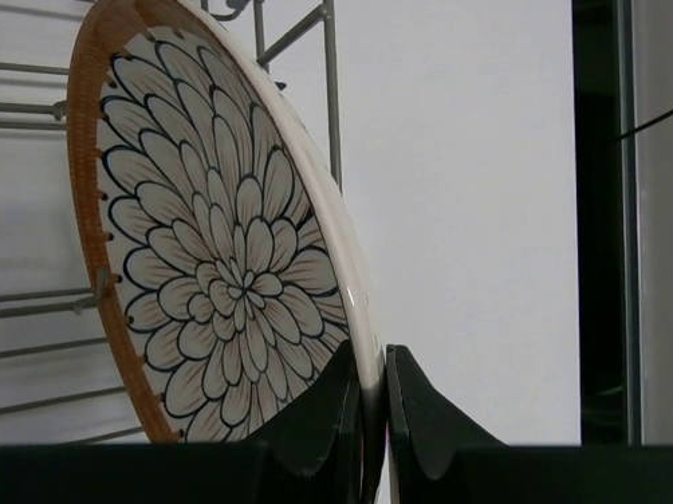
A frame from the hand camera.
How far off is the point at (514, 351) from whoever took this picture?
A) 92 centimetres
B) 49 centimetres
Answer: B
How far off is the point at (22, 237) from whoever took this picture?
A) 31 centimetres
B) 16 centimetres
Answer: A
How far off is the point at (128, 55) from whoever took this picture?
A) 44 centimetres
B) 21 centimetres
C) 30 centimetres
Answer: B
